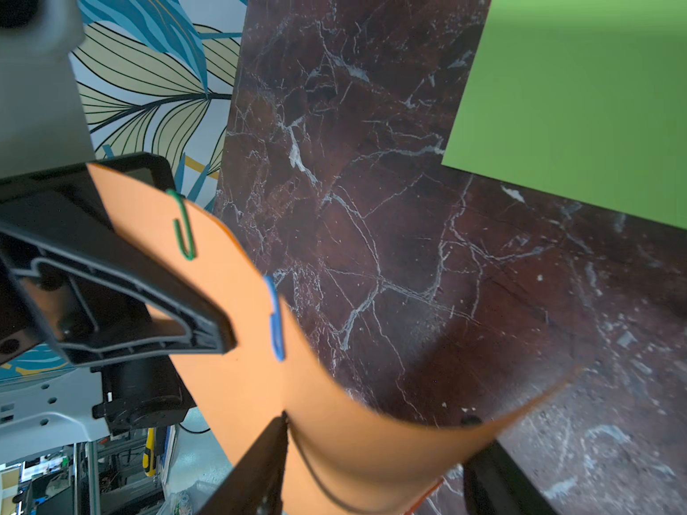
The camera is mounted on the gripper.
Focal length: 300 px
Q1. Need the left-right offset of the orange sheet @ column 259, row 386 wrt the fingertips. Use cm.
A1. left 4.0 cm

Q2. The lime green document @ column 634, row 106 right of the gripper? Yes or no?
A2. yes

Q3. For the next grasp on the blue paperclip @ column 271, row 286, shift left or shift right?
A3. left

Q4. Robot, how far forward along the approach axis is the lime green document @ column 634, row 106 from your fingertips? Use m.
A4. 0.091 m

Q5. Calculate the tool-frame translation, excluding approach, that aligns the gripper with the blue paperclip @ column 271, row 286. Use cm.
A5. left 2.8 cm / up 4.5 cm

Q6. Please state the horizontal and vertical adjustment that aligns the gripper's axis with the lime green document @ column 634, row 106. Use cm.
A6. right 12.0 cm / up 8.6 cm

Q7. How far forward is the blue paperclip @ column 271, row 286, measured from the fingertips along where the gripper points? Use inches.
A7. 0.3 in

